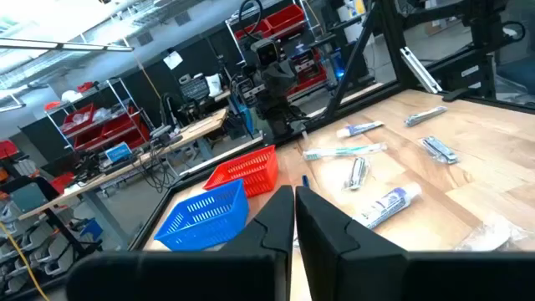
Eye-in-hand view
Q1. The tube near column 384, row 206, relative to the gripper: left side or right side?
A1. Right.

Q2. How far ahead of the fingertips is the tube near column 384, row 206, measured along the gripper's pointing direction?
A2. 7.8 in.

